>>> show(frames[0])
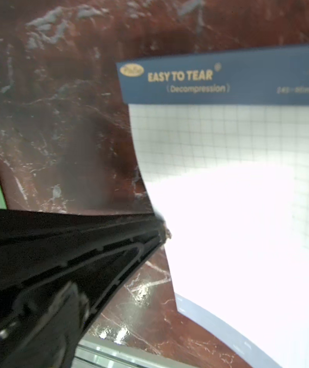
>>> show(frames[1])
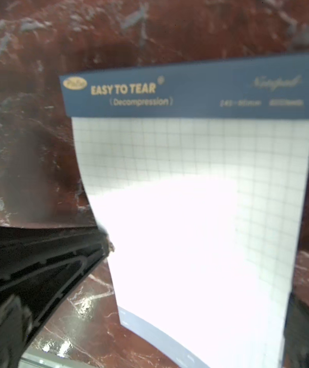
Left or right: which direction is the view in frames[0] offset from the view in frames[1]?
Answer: Left
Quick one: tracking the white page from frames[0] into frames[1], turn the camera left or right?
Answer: Left
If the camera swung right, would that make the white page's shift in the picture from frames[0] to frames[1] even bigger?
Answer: Yes
